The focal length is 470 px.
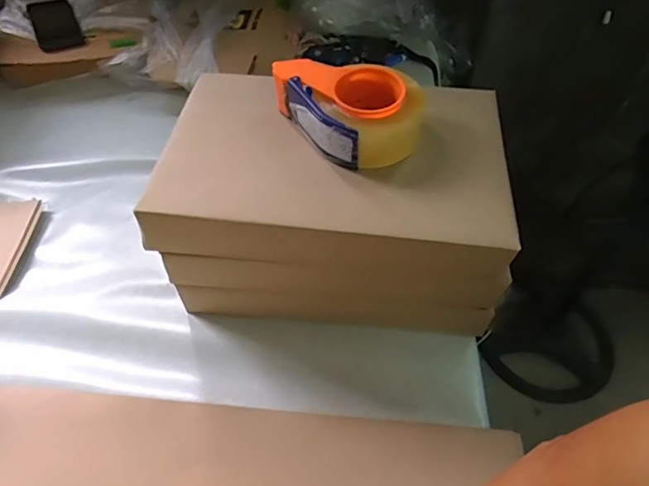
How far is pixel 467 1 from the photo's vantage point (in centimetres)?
107.4

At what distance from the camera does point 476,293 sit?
1.748 ft

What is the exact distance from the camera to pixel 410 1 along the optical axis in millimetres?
955

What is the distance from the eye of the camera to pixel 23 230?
27.95 inches

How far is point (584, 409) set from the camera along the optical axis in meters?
1.31

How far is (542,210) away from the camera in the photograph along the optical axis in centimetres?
148.2

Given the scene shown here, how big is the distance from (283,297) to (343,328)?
0.302 feet

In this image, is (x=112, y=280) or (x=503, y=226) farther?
(x=112, y=280)

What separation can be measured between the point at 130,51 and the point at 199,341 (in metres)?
0.58

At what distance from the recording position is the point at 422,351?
23.50 inches

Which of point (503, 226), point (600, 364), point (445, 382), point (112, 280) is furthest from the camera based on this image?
point (600, 364)

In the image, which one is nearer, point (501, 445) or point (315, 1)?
point (501, 445)

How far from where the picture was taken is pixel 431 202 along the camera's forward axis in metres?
0.50

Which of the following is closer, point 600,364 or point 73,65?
point 73,65

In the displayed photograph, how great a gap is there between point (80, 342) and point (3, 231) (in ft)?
0.81

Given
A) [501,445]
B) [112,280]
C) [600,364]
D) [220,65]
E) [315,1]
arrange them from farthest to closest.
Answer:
1. [600,364]
2. [315,1]
3. [220,65]
4. [112,280]
5. [501,445]

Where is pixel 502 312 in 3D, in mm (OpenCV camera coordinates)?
(600, 236, 1599)

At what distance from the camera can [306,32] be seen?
0.98m

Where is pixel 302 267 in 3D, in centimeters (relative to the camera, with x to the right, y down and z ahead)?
(-2.4, 2.7, 52.2)

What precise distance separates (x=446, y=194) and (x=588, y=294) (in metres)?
1.27

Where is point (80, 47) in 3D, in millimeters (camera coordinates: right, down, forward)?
(-473, -380, 918)

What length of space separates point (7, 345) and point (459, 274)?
1.848ft

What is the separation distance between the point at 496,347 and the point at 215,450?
3.827ft
